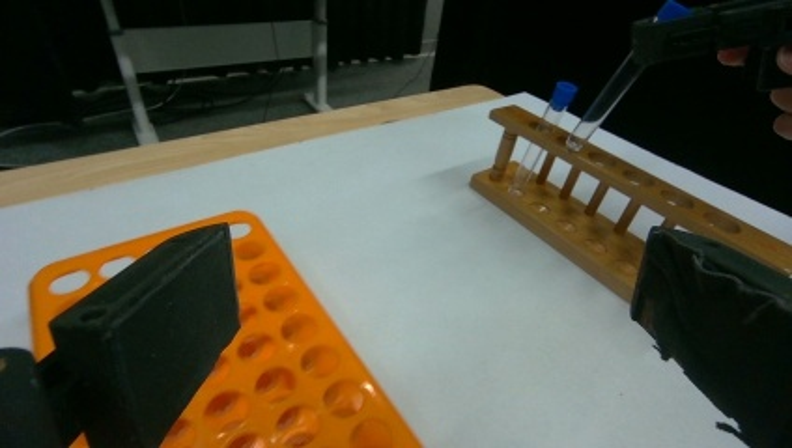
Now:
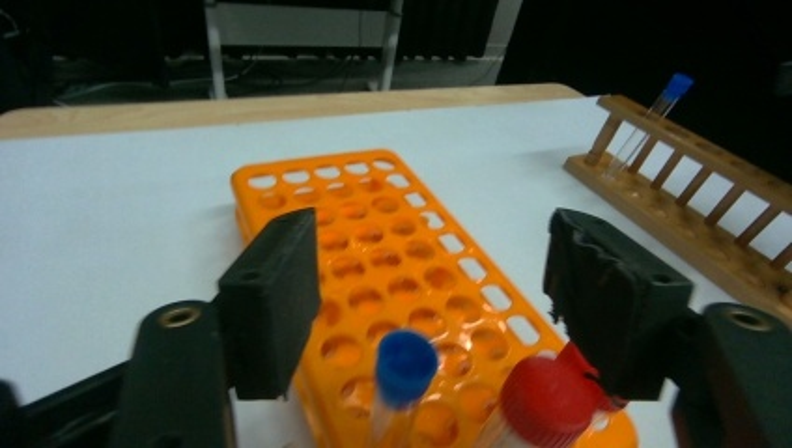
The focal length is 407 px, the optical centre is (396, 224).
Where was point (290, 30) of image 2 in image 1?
[210, 50]
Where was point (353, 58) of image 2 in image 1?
[286, 70]
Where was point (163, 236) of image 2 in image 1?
out of view
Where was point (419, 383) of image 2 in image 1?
out of view
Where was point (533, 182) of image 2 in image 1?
[435, 208]
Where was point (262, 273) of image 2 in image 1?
on the gripper
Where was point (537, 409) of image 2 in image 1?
out of view
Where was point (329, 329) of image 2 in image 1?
out of view
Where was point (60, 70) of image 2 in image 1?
out of view
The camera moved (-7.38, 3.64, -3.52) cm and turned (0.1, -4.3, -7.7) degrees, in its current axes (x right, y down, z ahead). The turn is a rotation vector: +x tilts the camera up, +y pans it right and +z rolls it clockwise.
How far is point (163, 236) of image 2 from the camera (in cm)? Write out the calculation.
Match in image 1: out of view, so can't triangulate
Depth ≈ 27.5 cm
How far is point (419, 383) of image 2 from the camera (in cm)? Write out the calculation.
Match in image 1: out of view, so can't triangulate
Depth ≈ 9.9 cm
